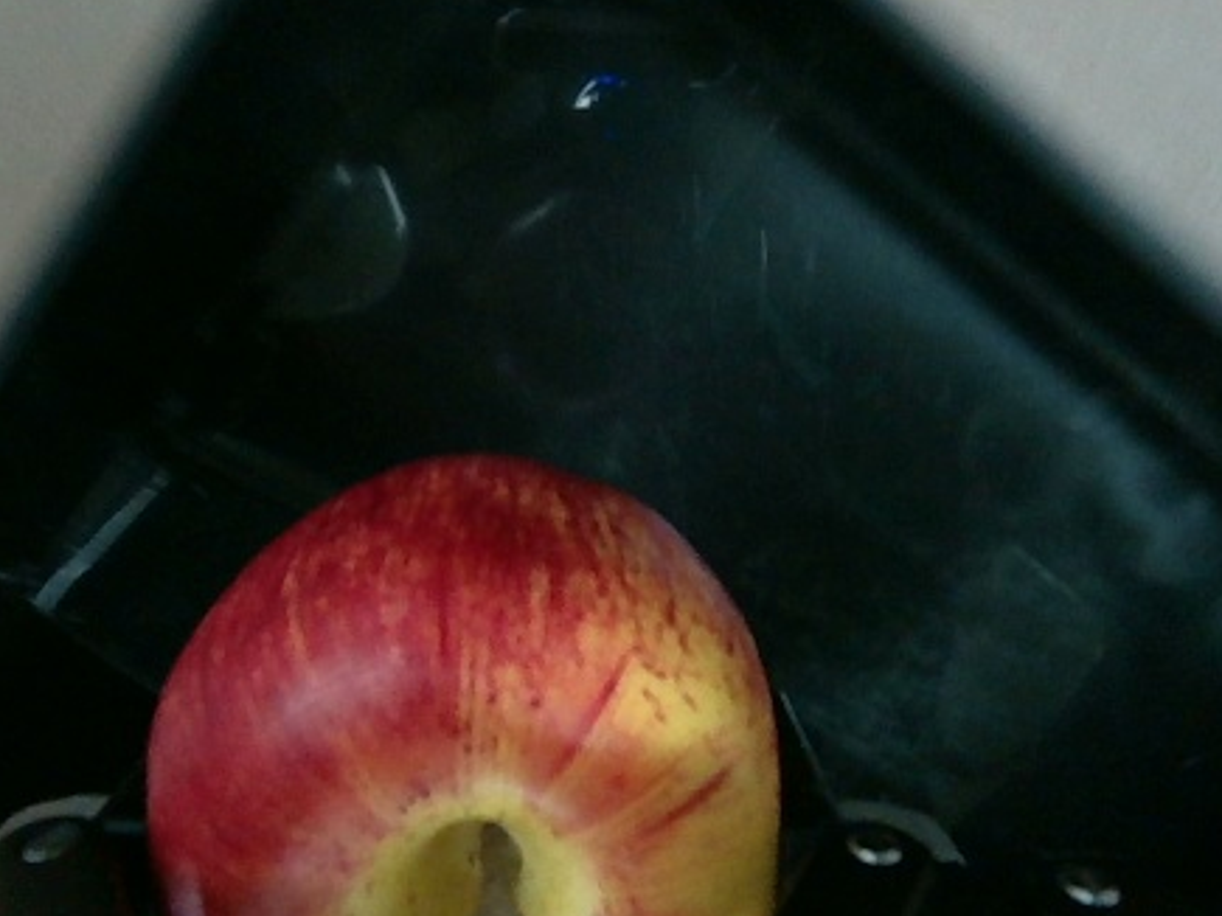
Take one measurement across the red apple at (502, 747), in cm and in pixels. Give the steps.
Physical size ~ 6.8 cm
Endpoints: (150, 747), (776, 747)
Size in the image = 776 - 150 = 626 px
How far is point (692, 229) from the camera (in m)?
0.238
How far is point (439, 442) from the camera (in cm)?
25.6
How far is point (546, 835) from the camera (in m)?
0.109
